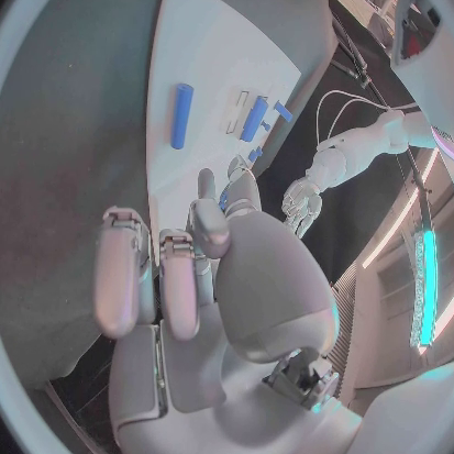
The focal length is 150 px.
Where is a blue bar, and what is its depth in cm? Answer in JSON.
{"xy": [184, 92], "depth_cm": 10.1}
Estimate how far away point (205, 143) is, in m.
0.195
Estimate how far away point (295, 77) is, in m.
0.293
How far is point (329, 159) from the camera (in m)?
0.353
